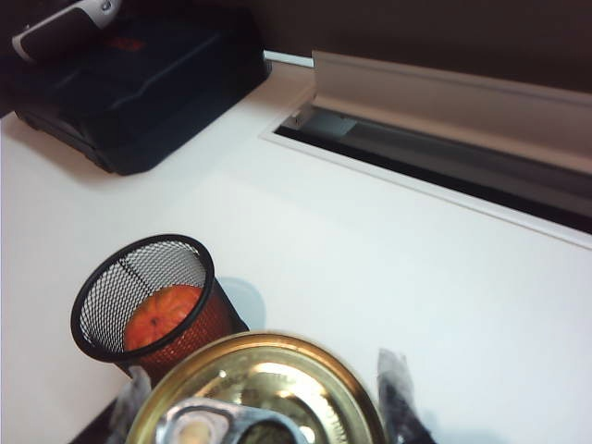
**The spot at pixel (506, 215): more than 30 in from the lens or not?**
no

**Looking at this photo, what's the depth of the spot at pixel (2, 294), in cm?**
43.3 cm

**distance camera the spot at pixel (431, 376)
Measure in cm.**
28.3 cm

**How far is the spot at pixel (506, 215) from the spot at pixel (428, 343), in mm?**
138 mm

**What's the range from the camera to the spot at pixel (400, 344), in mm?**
303 mm

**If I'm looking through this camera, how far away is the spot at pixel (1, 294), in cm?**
43.4 cm

